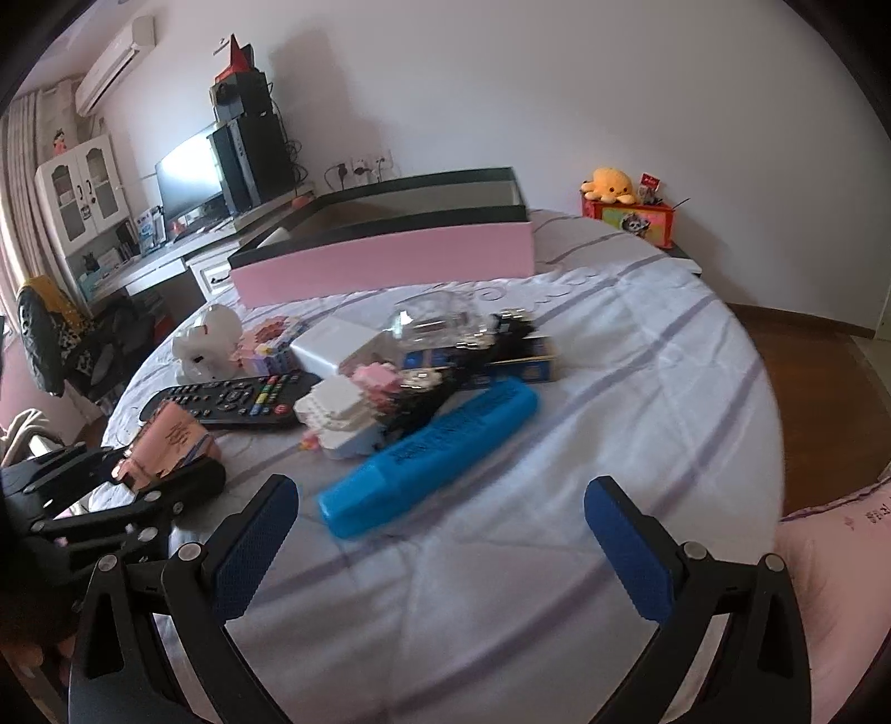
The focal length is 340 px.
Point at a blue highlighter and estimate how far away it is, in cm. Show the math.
Location: (425, 461)
Endpoints: (414, 433), (447, 483)
Size in pixels = √((447 - 414)² + (483 - 433)²) = 60 px
Actual size ≈ 2.4 cm
Depth = focal length × actual size / size in pixels = 340 × 2.4 / 60 = 13.6 cm
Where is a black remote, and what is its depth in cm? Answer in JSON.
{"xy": [255, 403], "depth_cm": 17.0}
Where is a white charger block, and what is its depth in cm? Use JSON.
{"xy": [332, 348], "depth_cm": 18.2}
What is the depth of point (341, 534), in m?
0.114
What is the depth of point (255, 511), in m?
0.080
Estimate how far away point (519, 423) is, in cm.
14.1
